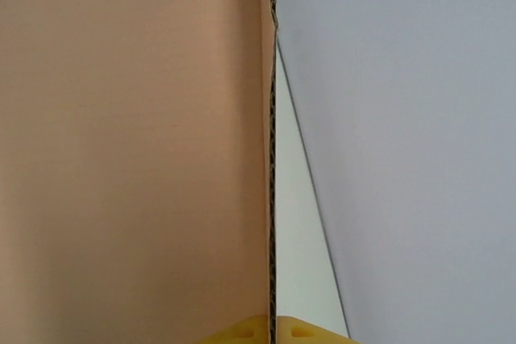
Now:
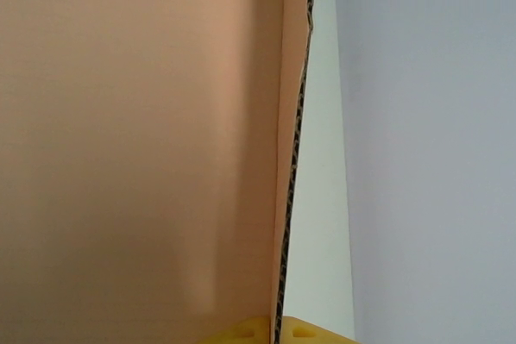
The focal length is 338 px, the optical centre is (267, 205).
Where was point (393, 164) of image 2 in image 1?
[351, 136]
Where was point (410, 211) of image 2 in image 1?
[378, 182]
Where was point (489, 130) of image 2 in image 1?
[439, 82]
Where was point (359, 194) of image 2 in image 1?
[325, 173]
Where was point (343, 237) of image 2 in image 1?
[312, 220]
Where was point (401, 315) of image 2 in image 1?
[390, 291]
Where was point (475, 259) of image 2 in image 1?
[452, 220]
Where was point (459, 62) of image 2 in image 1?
[395, 17]
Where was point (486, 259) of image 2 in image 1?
[462, 218]
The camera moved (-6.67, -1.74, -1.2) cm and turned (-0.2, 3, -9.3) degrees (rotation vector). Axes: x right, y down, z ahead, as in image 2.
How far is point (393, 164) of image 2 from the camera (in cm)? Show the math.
Same point in image 1: (351, 136)
Lens distortion: small
Without the rotation = (351, 136) rotated by (0.2, -3, 9.3) degrees = (343, 149)
Shift in x = 343 − 393 = -50 px
Pixels from centre = 343 − 267 = 76 px
Depth = (focal length × move right − pixels from centre × move ahead) ÷ shift = (338 × (-6.67) − 76 × (-1.2)) ÷ (-50) = (-2254.46 − (-91.2)) ÷ (-50) = -2163.26 ÷ (-50) = 43.3 cm
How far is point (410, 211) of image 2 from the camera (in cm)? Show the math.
Same point in image 1: (378, 182)
Lens distortion: small
Without the rotation = (378, 182) rotated by (0.2, -3, 9.3) degrees = (361, 198)
Shift in x = 361 − 410 = -49 px
Pixels from centre = 361 − 267 = 94 px
Depth = (focal length × move right − pixels from centre × move ahead) ÷ shift = (338 × (-6.67) − 94 × (-1.2)) ÷ (-49) = (-2254.46 − (-112.8)) ÷ (-49) = -2141.66 ÷ (-49) = 43.7 cm
